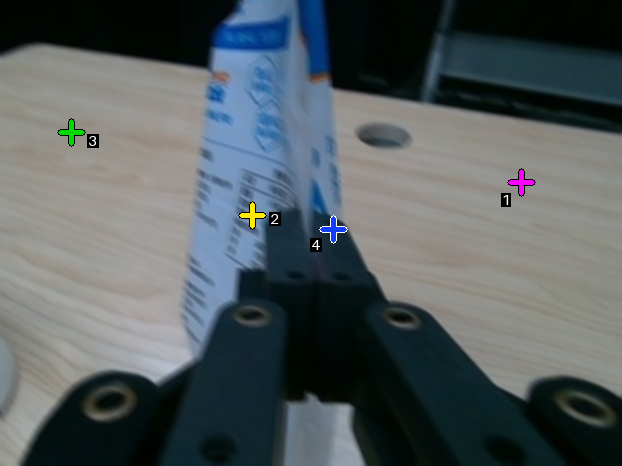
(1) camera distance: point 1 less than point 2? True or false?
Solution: false
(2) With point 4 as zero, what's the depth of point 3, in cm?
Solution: 31.0 cm
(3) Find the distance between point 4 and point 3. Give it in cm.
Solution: 40.6 cm
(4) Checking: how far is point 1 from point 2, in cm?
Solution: 30.5 cm
